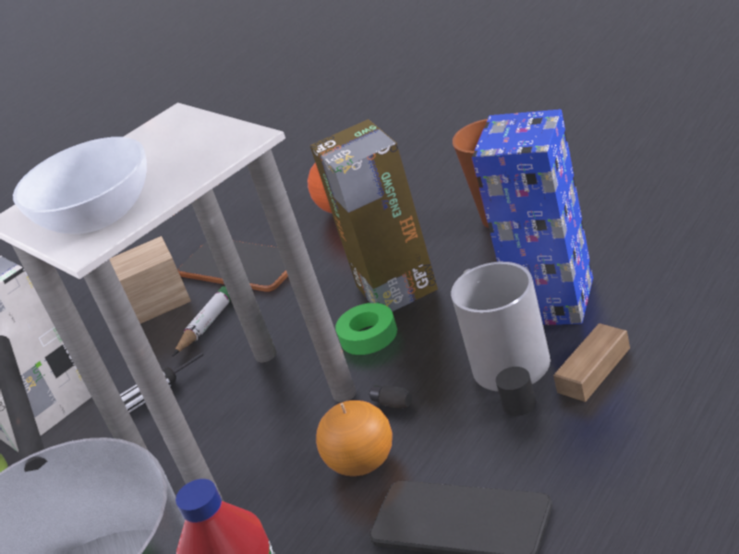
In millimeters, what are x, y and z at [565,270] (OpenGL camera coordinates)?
(186, 6, -1101)

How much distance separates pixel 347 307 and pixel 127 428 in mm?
279

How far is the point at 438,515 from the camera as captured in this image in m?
0.971

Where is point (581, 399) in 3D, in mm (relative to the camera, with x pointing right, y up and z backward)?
(191, -111, -1047)

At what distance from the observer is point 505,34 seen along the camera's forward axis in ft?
5.656

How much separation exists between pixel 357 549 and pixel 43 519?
0.938 ft

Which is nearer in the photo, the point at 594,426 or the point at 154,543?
the point at 154,543

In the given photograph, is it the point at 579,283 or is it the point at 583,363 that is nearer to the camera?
the point at 583,363

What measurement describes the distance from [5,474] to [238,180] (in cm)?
66.1

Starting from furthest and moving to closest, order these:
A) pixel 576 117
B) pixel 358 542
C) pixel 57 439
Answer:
pixel 576 117, pixel 57 439, pixel 358 542

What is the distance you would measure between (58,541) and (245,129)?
408 mm

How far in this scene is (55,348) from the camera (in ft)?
3.951

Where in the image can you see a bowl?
(83, 183)

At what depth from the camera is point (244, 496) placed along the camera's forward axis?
1.064m

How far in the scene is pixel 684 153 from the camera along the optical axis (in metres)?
1.336

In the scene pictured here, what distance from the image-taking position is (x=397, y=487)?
3.314 feet

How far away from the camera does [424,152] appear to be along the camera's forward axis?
149.7cm

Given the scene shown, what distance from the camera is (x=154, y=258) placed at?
4.367 feet
